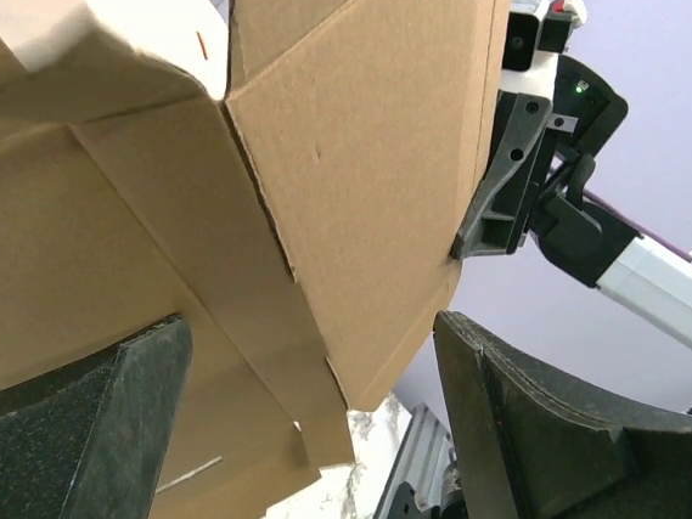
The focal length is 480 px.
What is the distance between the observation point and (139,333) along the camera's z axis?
0.395 ft

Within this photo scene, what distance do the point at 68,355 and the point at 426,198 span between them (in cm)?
14.1

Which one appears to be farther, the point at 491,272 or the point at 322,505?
the point at 491,272

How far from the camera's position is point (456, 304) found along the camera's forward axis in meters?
0.780

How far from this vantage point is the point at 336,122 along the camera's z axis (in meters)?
0.128

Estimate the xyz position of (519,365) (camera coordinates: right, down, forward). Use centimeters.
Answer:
(3.6, 2.2, 9.8)

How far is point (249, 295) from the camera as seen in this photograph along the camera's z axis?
140 millimetres

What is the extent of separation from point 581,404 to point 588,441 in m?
0.015

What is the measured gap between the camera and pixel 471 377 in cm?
11.4

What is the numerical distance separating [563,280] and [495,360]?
69.1cm

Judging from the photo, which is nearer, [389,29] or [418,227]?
[389,29]

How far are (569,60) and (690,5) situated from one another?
0.387 metres

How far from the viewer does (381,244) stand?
182 millimetres

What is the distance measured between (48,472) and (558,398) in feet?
0.275

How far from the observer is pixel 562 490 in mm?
70

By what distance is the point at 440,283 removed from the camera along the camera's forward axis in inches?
10.48

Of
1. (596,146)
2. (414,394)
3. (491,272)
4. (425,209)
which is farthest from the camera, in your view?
(414,394)

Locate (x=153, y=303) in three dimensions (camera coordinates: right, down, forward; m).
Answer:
(-0.056, 0.013, 0.137)

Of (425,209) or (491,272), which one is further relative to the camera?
(491,272)

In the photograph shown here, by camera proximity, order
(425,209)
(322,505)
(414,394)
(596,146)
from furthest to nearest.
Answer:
(414,394)
(322,505)
(596,146)
(425,209)

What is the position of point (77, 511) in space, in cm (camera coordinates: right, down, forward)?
(-4.7, 4.4, 8.1)

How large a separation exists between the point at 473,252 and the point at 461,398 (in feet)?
0.554

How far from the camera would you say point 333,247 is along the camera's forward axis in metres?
0.153
